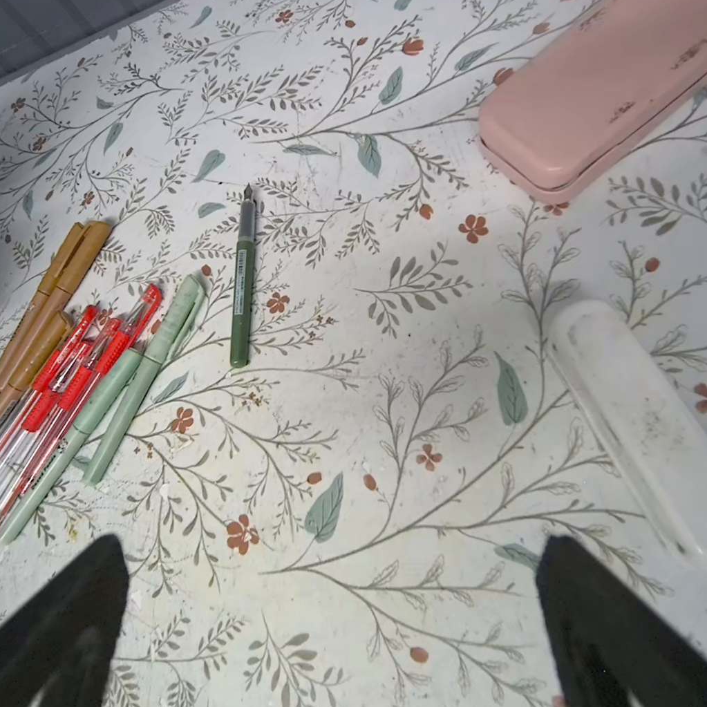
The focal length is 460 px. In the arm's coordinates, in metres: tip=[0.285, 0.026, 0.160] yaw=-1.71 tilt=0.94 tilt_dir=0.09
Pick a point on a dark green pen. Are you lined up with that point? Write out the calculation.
Dark green pen: at (243, 285)
Going straight down, the gripper lands at: (434, 550)
Gap right in the image ≈ -0.111 m
Gap up in the image ≈ 0.143 m
Image right, in the arm's axes = (cos(yaw), sin(yaw)) = (cos(-1.71), sin(-1.71)) = (-0.139, -0.990)
Image up, in the arm's axes = (-sin(yaw), cos(yaw)) = (0.990, -0.139)
Move = gap right × image right + gap up × image up = -0.111 × (-0.139, -0.990) + 0.143 × (0.990, -0.139) = (0.157, 0.090) m
Target = tip + move = (0.285, 0.026) + (0.157, 0.090) = (0.442, 0.116) m
Distance to move = √(0.157² + 0.090²) = 0.181 m
Lined up (within 0.02 m)? 0.181 ≥ 0.02, so no
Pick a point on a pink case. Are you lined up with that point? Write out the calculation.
Pink case: at (667, 32)
Going straight down, the gripper lands at: (434, 550)
Gap right in the image ≈ 0.145 m
Gap up in the image ≈ 0.231 m
Image right, in the arm's axes = (cos(yaw), sin(yaw)) = (cos(-1.71), sin(-1.71)) = (-0.139, -0.990)
Image up, in the arm's axes = (-sin(yaw), cos(yaw)) = (0.990, -0.139)
Move = gap right × image right + gap up × image up = 0.145 × (-0.139, -0.990) + 0.231 × (0.990, -0.139) = (0.209, -0.176) m
Target = tip + move = (0.285, 0.026) + (0.209, -0.176) = (0.494, -0.150) m
Distance to move = √(0.209² + (-0.176)²) = 0.273 m
Lined up (within 0.02 m)? 0.273 ≥ 0.02, so no
